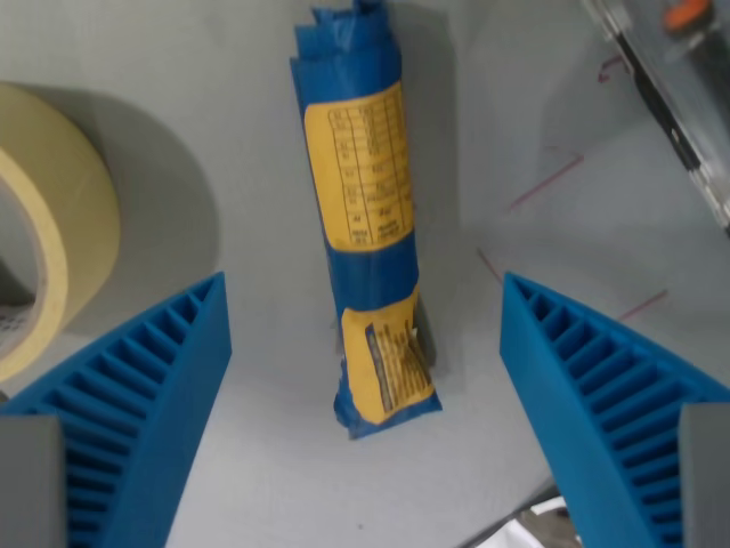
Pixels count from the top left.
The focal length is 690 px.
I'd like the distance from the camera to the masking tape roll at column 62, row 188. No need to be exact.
About 217 mm.

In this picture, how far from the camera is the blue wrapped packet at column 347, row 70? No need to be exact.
About 203 mm.

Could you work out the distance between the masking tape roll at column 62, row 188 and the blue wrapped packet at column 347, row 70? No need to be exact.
About 97 mm.

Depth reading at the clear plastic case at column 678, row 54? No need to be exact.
About 222 mm.

